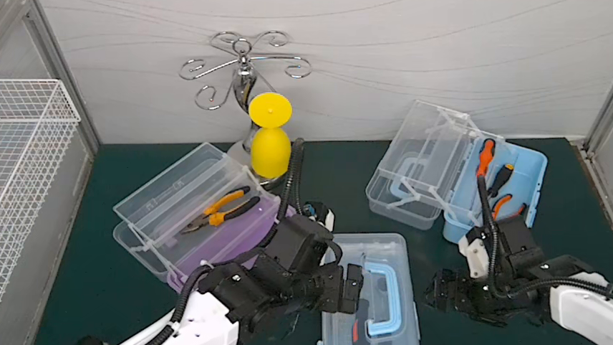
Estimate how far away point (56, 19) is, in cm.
100.4
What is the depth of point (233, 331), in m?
0.529
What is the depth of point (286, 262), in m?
0.598
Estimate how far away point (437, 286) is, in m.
0.813
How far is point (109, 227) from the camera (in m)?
1.006
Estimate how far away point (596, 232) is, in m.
1.108
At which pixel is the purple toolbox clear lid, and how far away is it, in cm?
(205, 197), 99.8 cm
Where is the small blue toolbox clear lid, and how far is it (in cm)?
(419, 179), 103.9 cm
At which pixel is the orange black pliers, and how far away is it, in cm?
(224, 209), 99.4 cm
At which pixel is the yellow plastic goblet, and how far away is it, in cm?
(271, 147), 98.4 cm
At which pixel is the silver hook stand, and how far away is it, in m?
(237, 76), 0.966 m
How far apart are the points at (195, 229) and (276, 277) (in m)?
0.414
